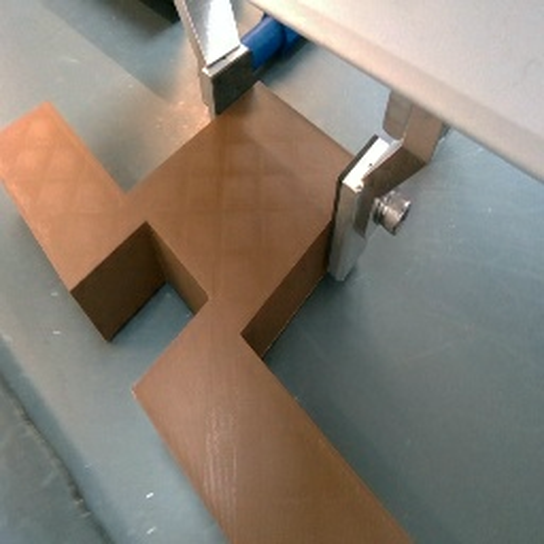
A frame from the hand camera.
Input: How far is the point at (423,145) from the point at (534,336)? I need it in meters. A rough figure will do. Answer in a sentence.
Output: Measured point to point, the point at (423,145) and the point at (534,336) are 0.09 meters apart.
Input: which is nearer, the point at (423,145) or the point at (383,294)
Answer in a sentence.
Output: Between the point at (423,145) and the point at (383,294), the lens is nearest to the point at (423,145).
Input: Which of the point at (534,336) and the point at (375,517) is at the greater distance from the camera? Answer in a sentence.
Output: Of the point at (534,336) and the point at (375,517), the one with the larger depth is the point at (534,336).
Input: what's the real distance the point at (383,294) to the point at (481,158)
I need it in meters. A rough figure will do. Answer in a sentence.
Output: The 3D distance between the point at (383,294) and the point at (481,158) comes to 0.09 meters.
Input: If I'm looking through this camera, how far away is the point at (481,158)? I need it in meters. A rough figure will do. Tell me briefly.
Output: The point at (481,158) is at a depth of 0.17 meters.
